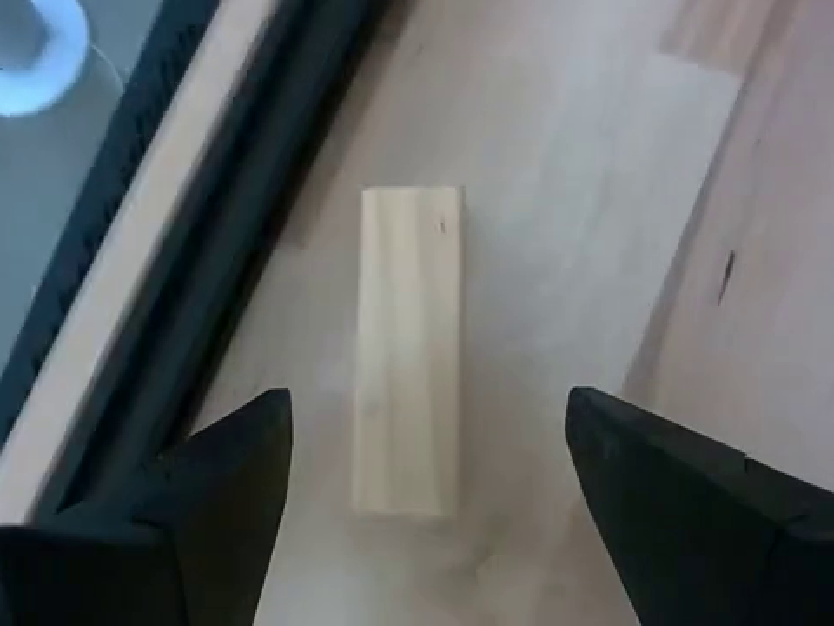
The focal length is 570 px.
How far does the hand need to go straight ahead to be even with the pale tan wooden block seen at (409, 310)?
I'd say 2.0 centimetres.
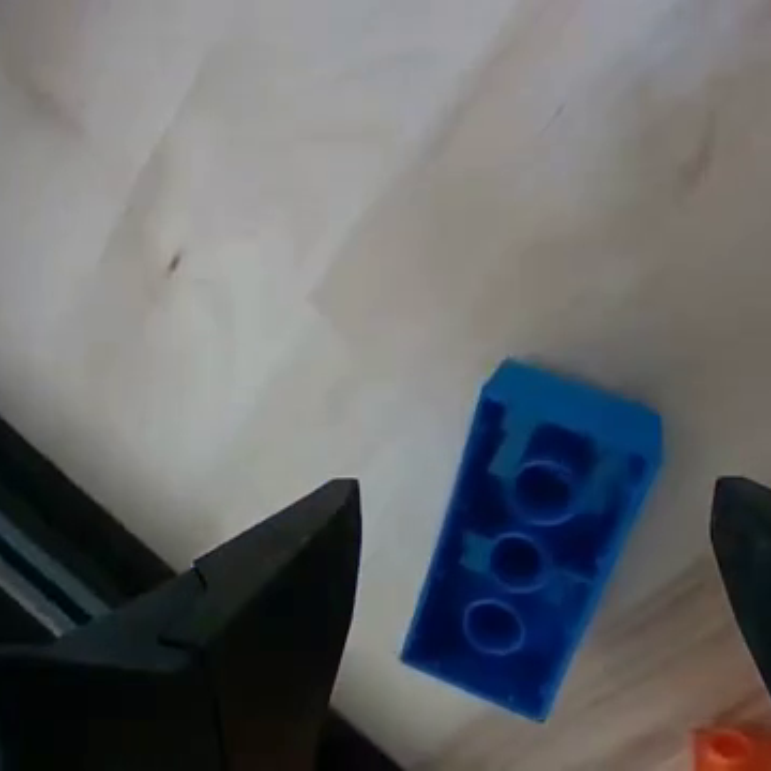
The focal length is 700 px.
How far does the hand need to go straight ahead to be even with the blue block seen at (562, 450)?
I'd say 1.6 centimetres.
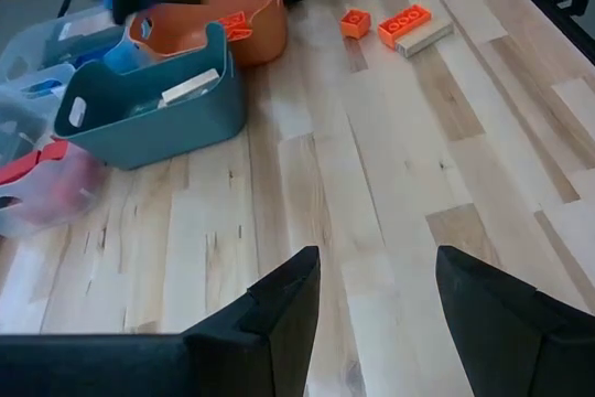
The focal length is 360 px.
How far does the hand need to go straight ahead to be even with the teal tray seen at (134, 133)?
I'd say 29.4 centimetres.
